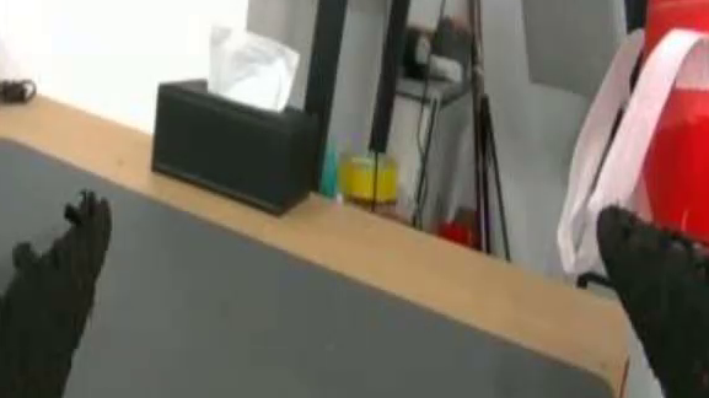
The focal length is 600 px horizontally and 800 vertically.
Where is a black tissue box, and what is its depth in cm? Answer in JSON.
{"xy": [252, 155], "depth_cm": 79.4}
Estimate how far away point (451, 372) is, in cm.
53.8
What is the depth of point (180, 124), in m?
0.822
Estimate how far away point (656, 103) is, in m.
0.316
